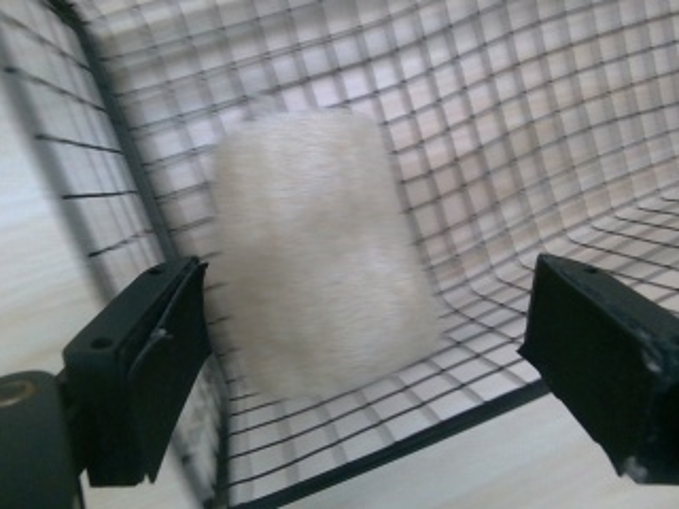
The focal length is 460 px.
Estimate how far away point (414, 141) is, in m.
0.193
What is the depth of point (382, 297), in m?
0.128
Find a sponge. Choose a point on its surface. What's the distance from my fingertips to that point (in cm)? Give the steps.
Where the fingertips would meet: pixel (361, 285), depth ~ 11.4 cm
Sponge: pixel (327, 291), depth ~ 12.6 cm
Ahead = object depth - fingertip depth = 12.6 - 11.4 = 1.2 cm
Right of the fingertips ~ -0.8 cm
Down from the fingertips ~ 0.3 cm
Distance = sqrt(ahead**2 + right**2 + down**2) = sqrt(1.2**2 + (-0.8)**2 + 0.3**2) = 1.5 cm
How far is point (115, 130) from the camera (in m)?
0.167
